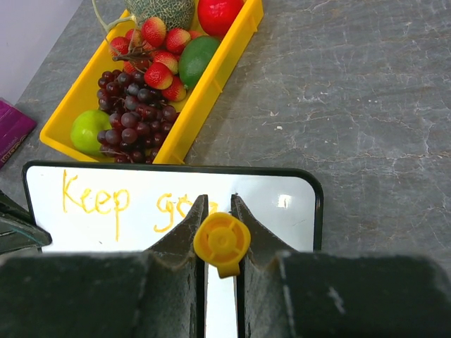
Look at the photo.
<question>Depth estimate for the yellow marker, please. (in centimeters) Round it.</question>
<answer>8 centimetres.</answer>
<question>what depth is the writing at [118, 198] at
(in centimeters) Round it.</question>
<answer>25 centimetres.</answer>
